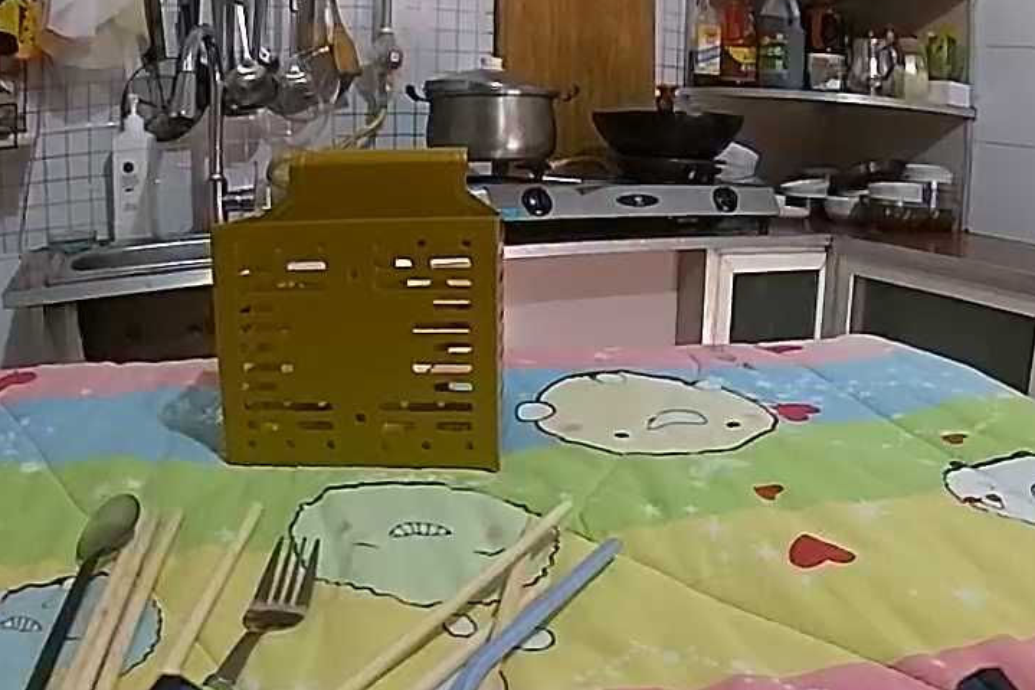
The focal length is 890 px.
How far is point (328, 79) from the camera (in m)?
1.668
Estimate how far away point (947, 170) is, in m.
2.068
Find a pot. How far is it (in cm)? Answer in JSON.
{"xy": [495, 117], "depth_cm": 154.3}
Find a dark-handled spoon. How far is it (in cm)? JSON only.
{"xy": [111, 526], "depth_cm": 35.2}
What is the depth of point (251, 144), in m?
1.656
